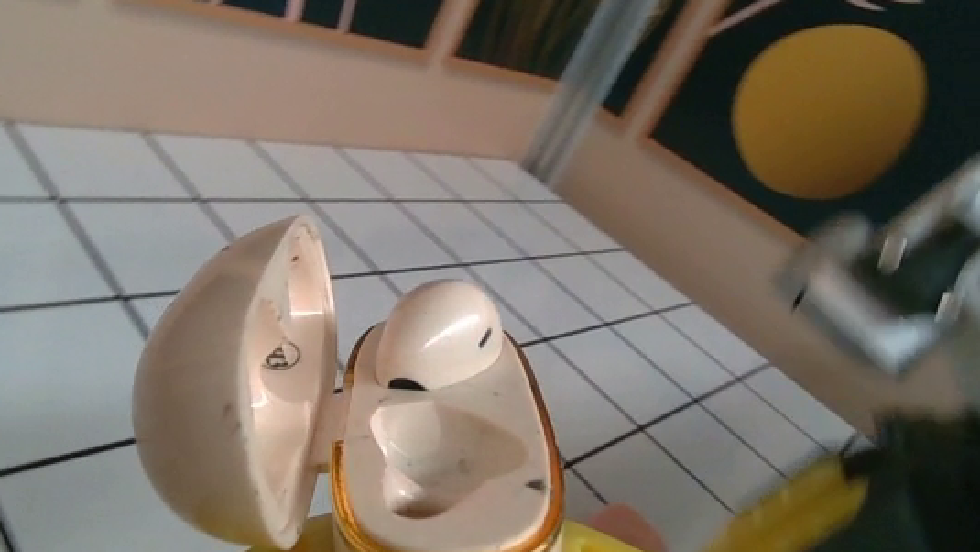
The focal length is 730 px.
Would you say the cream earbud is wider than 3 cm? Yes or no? no
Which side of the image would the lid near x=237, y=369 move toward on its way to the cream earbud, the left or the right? right
